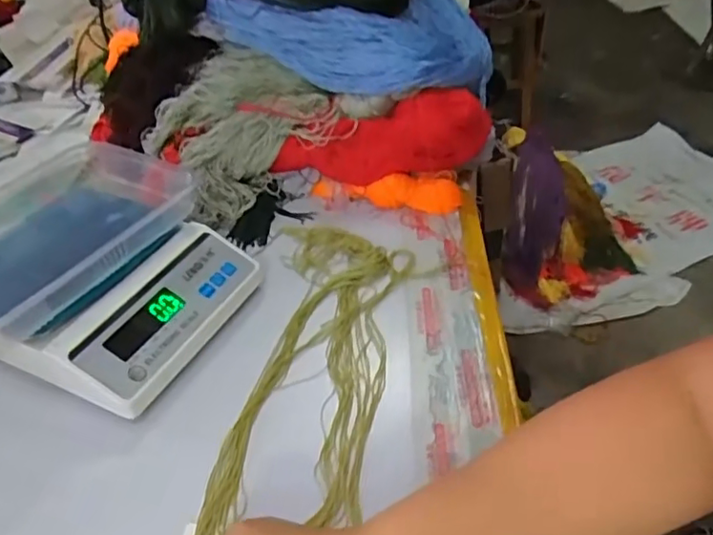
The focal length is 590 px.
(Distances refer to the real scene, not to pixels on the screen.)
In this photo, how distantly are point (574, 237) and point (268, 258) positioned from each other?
0.933 meters

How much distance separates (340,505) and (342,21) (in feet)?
1.674

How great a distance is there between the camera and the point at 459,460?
0.449 meters

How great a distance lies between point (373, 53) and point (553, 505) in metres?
0.512

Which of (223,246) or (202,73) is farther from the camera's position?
(202,73)

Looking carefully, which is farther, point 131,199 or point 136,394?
point 131,199

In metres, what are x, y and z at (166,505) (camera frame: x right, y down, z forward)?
(-0.158, 0.199, 0.500)

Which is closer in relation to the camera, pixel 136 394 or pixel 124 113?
pixel 136 394

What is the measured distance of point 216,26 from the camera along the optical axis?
2.298 ft

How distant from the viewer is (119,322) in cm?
51.7

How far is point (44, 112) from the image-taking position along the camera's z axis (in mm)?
901

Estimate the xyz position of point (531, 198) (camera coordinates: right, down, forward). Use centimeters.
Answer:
(40.8, -16.2, 134.6)

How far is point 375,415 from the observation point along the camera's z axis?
489mm

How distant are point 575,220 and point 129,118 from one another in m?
0.995

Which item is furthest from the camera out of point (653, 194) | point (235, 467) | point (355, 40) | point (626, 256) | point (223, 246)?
point (653, 194)

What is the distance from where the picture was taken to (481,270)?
0.595 m

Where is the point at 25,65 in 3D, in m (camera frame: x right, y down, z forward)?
(-0.570, -0.349, 1.046)

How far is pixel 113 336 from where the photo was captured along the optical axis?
508 mm

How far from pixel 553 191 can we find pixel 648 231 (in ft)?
1.082

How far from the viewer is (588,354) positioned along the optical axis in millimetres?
1248

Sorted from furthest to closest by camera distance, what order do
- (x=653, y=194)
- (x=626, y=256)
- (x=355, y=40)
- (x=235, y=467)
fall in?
(x=653, y=194)
(x=626, y=256)
(x=355, y=40)
(x=235, y=467)

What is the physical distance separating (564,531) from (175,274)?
401mm

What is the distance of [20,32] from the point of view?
105.4cm
